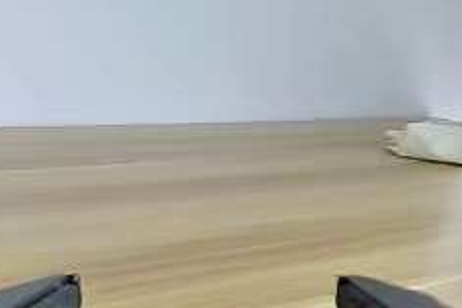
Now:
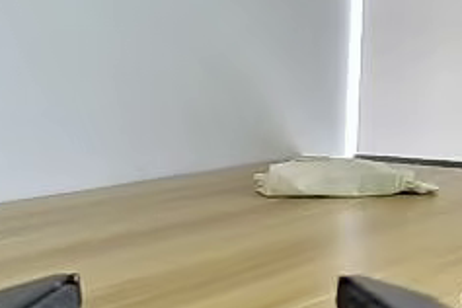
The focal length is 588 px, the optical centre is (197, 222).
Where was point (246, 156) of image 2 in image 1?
[375, 110]
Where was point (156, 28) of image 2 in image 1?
out of view
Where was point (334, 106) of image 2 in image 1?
out of view
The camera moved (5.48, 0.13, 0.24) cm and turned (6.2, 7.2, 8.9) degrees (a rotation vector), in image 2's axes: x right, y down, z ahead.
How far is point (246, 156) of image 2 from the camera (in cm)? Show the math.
Match in image 1: (375, 110)
Lens distortion: small
With the camera's turn undone = (375, 110) rotated by (-6.2, -7.2, -8.9) degrees = (281, 157)
Shift in x = 281 - 246 = 35 px
Pixels from centre = 281 - 197 = 84 px
Depth = (focal length * move right - pixels from centre * move ahead) / shift = (588 * 5.48 - 84 * 0.24) / 35 = (3222.24 - 20.16) / 35 = 3202.08 / 35 = 91.5 cm
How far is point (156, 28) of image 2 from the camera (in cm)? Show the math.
Match in image 1: out of view, so can't triangulate
Depth: about 80.3 cm
